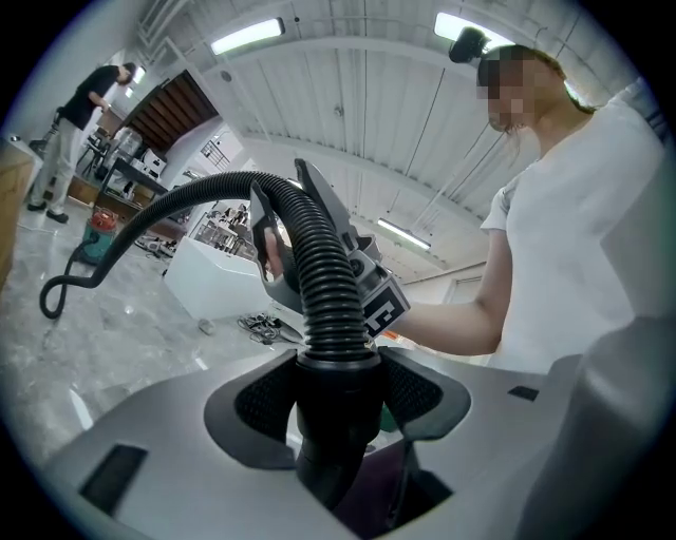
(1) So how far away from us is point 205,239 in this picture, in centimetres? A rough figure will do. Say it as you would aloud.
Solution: three hundred thirty-eight centimetres
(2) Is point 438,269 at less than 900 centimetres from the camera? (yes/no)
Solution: yes
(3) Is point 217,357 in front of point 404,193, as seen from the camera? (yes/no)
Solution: yes
